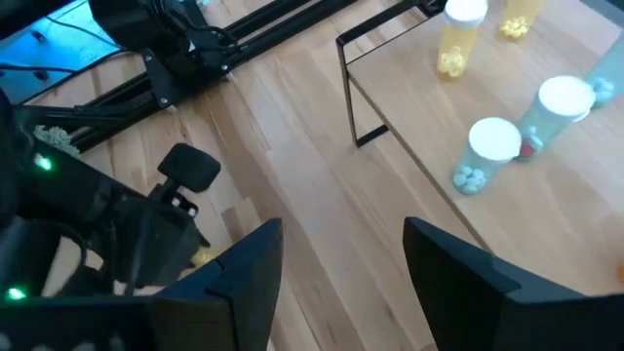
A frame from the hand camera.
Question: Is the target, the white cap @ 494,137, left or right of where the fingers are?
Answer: Right

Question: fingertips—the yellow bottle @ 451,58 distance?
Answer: Approx. 19.7 cm

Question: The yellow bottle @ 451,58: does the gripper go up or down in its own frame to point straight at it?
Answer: Up

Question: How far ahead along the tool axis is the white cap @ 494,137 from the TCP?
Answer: Approx. 7.1 cm

